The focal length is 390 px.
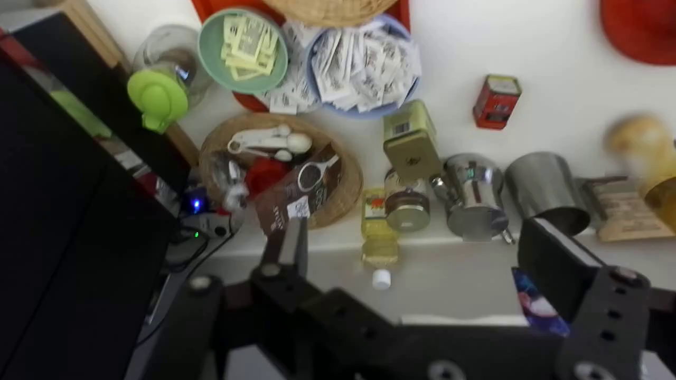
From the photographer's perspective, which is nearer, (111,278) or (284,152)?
(111,278)

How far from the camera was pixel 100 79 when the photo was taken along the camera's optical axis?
0.490 meters

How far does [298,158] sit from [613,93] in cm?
44.6

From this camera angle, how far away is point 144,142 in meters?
0.556

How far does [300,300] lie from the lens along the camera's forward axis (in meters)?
0.101

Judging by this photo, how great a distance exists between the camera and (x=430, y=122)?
1.825 feet

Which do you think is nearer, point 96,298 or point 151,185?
point 96,298

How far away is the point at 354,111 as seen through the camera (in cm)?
50.3

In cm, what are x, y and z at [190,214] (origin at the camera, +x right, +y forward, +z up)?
(-25.2, 65.4, -3.9)

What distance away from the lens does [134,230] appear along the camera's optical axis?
20.45 inches

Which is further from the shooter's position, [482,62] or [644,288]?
[482,62]

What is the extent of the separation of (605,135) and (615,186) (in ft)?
0.292

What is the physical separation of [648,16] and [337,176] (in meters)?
0.422

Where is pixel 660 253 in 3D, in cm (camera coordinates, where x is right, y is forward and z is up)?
(54.5, 66.1, -10.5)

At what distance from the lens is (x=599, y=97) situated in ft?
1.742

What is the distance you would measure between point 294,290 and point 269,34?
1.405ft

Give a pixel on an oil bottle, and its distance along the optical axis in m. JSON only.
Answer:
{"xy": [380, 248], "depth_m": 0.707}

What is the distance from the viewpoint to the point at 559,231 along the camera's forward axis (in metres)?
0.144
